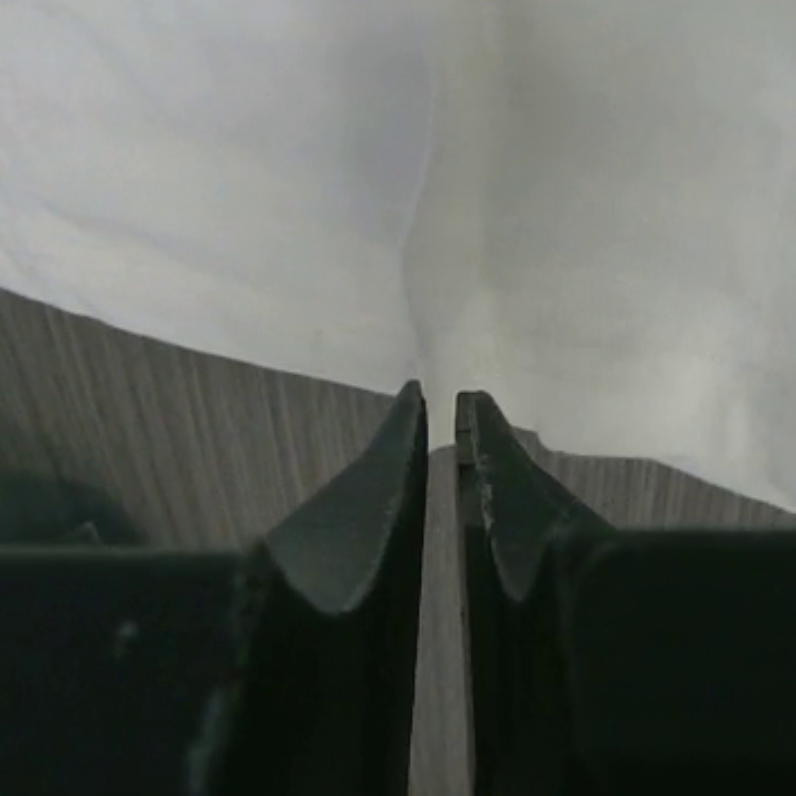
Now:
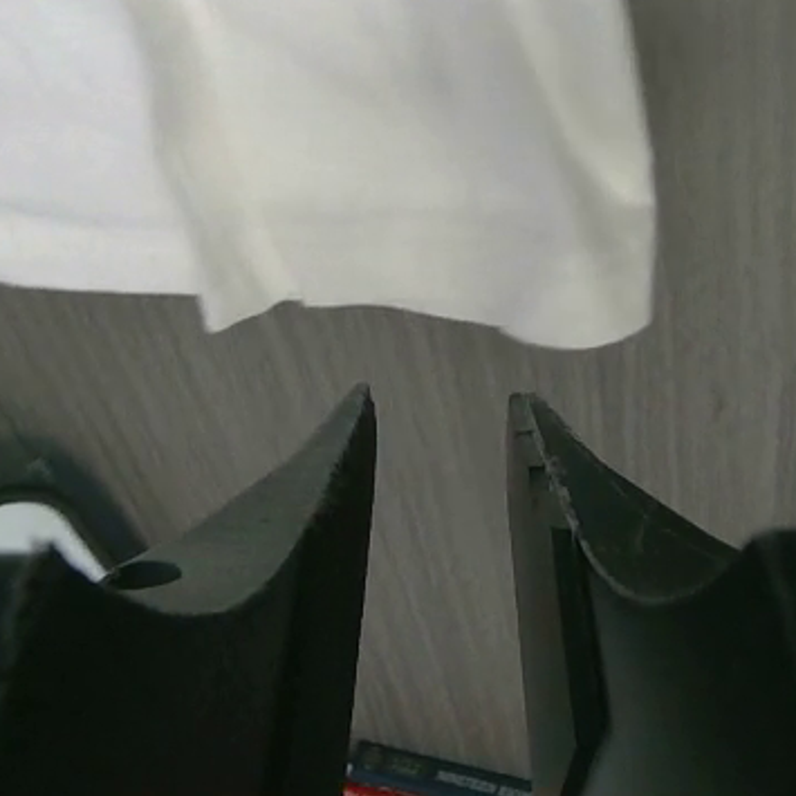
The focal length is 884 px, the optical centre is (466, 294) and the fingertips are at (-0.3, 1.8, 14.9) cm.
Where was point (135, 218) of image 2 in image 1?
[305, 286]
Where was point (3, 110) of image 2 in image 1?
[162, 121]
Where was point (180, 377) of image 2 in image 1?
[295, 464]
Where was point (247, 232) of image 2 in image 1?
[469, 334]
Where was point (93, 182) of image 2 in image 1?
[262, 232]
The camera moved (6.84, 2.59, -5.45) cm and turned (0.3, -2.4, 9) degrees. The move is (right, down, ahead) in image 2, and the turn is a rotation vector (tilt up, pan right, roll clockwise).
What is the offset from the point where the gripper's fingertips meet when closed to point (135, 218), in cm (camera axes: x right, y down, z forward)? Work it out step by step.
In image 1: (305, 286)
Lens distortion: small
With the camera's turn undone = (305, 286) rotated by (-0.3, 2.4, -9) degrees = (344, 313)
Shift in x = 344 - 135 = 209 px
Pixels from centre = 344 - 466 = -122 px
Depth = (focal length · move right - pixels from centre · move ahead) / shift = (884 · 6.84 - (-122) · (-5.45)) / 209 = (6046.56 - 664.9) / 209 = 5381.66 / 209 = 25.7 cm
Right of the camera = (x - centre x) · depth / focal length = (135 - 466) · 25.7 / 884 = -9.6 cm
Down from the camera = (y - centre y) · depth / focal length = (218 - 294) · 25.7 / 884 = -2.2 cm
From the fingertips = (right, down, depth) - fingertips = (-9.6, -2.2, 25.7) - (-0.3, 1.8, 14.9) = (-9.3, -4.0, 10.8) cm
Is that point where the fingertips would close? no
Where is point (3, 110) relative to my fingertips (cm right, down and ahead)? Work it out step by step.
In image 1: (162, 121)
Lens distortion: small
With the camera's turn undone = (162, 121) rotated by (-0.3, 2.4, -9) degrees = (180, 174)
Shift in x = 180 - 3 = 177 px
Pixels from centre = 180 - 466 = -286 px
Depth = (focal length · move right - pixels from centre · move ahead) / shift = (884 · 6.84 - (-286) · (-5.45)) / 177 = (6046.56 - 1558.7) / 177 = 4487.86 / 177 = 25.4 cm
Right of the camera ≈ -13.5 cm
Down from the camera ≈ -5.3 cm
From the fingertips = (right, down, depth) - fingertips = (-13.5, -5.3, 25.4) - (-0.3, 1.8, 14.9) = (-13.2, -7.1, 10.5) cm
Is that point where the fingertips would close? no
